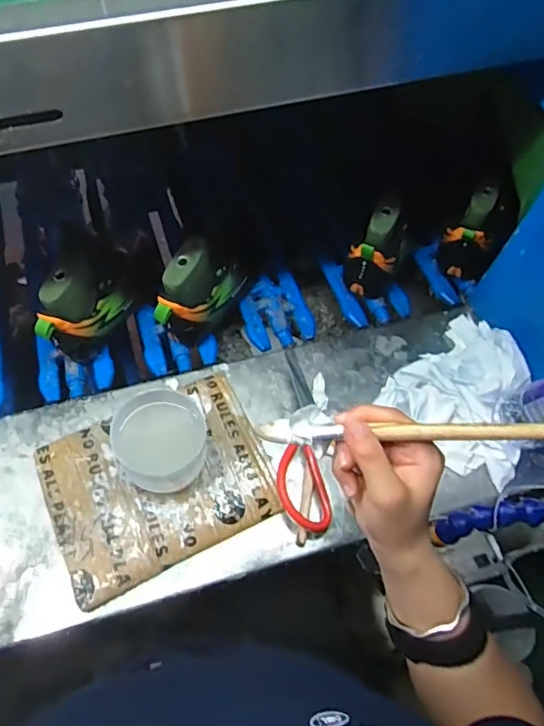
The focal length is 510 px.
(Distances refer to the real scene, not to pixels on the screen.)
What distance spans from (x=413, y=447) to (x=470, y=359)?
13.61 inches

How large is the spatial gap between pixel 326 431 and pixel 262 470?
8.83 inches

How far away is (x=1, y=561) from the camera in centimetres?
49.8

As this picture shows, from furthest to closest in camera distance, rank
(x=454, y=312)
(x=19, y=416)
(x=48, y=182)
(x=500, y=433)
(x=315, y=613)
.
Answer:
(x=48, y=182), (x=454, y=312), (x=315, y=613), (x=19, y=416), (x=500, y=433)

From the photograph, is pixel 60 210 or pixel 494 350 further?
pixel 60 210

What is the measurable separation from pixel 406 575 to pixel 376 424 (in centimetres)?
11.2

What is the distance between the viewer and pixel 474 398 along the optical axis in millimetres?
617

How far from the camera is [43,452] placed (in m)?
0.547

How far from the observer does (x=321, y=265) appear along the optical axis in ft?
2.628

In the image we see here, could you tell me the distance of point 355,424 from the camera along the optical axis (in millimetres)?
349

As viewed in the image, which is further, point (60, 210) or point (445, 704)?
point (60, 210)

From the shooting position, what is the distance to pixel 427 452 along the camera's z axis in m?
0.354

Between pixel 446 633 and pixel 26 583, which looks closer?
pixel 446 633

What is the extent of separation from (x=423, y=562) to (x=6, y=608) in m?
0.394

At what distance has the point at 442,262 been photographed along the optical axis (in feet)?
2.668

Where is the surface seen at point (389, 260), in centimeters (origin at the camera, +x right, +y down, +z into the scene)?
(15.2, -13.7, 69.0)

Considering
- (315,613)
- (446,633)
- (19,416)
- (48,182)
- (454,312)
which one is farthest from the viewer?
(48,182)

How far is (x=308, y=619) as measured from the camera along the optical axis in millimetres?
639

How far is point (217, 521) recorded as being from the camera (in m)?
0.533

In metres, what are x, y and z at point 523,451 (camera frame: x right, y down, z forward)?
(0.291, 0.102, 0.635)

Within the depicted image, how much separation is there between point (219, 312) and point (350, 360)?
0.183m

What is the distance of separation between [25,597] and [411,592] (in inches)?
14.27

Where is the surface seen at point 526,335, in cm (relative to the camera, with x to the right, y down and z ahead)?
(30.3, -3.5, 65.2)
